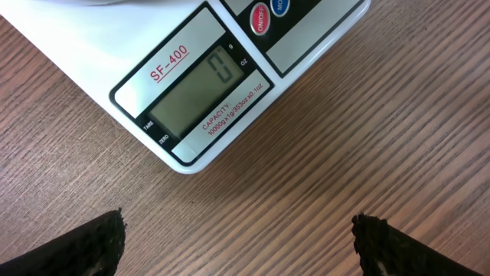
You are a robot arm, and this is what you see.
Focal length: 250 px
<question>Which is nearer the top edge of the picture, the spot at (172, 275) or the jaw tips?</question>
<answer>The jaw tips are nearer the top of the picture than the spot at (172, 275).</answer>
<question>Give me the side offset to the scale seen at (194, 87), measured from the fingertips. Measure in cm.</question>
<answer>Around 2.6 centimetres to the left.</answer>
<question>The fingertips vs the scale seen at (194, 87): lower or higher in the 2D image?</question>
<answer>In the 2D image, the fingertips appear lower than the scale seen at (194, 87).</answer>
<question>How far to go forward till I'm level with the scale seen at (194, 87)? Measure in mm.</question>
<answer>That'd be 57 millimetres.</answer>
